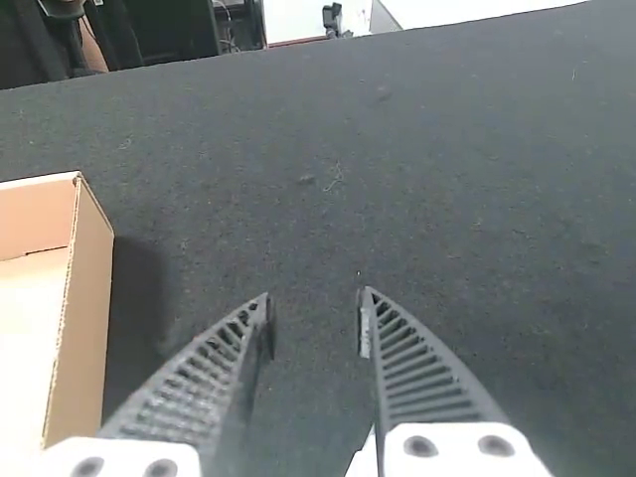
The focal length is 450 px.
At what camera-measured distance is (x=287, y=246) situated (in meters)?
0.265

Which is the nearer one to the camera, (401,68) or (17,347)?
(17,347)

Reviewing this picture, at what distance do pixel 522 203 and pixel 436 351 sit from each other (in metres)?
0.200

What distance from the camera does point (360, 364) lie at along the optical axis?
0.221 meters

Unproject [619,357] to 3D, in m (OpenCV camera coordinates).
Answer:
(0.147, 0.059, 0.215)

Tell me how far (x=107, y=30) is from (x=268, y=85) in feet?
2.717

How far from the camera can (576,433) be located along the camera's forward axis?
0.644ft

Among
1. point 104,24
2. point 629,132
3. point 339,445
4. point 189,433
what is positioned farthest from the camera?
point 104,24

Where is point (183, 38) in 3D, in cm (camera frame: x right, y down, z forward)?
(-32.3, -49.4, 114.4)

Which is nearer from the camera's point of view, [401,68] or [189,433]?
[189,433]

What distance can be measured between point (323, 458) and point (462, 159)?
0.665 feet

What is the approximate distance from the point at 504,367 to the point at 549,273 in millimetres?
63

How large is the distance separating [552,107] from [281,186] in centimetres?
20.3

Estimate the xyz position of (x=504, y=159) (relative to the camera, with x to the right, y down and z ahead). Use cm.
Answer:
(12.7, -4.9, 29.7)

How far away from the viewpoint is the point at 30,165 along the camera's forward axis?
12.62 inches

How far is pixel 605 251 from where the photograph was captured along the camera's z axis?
0.822 feet

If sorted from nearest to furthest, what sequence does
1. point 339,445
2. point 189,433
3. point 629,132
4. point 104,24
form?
point 189,433, point 339,445, point 629,132, point 104,24

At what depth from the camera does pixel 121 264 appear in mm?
264

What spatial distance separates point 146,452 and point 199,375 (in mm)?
24

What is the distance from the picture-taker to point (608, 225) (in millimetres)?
261

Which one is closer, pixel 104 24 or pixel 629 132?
pixel 629 132

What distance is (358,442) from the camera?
0.200 m

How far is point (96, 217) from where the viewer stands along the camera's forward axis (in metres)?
0.244
